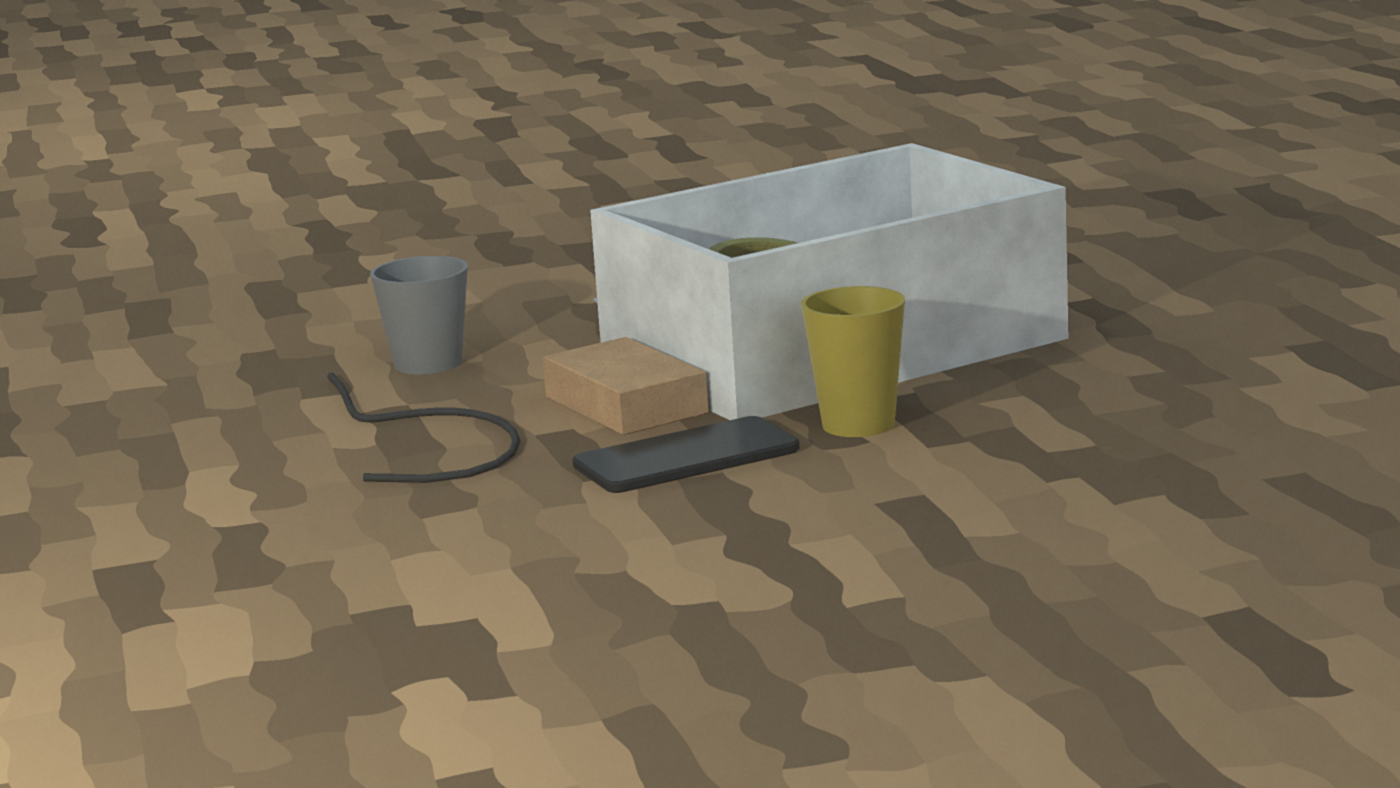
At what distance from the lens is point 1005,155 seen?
265.6 cm

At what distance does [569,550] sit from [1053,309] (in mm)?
518

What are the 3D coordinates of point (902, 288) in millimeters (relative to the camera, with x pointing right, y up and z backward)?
(149, 77, -1994)

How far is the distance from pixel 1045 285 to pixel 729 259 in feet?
0.930

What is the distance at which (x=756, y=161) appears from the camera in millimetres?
2696

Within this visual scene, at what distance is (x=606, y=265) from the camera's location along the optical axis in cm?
207.0

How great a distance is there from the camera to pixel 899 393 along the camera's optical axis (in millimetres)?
1989

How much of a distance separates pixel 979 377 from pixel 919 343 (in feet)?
0.167

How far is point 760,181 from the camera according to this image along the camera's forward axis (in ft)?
7.012

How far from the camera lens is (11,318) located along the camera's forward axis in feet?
7.620

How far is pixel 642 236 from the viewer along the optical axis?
2.010 metres

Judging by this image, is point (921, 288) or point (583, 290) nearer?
point (921, 288)

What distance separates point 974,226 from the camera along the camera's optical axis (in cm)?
201.5

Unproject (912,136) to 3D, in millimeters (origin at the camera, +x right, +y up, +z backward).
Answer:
(216, 261, -2756)

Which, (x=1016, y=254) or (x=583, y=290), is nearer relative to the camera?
(x=1016, y=254)

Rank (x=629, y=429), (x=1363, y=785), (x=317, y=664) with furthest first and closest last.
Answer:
(x=629, y=429)
(x=317, y=664)
(x=1363, y=785)

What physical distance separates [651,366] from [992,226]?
278 mm
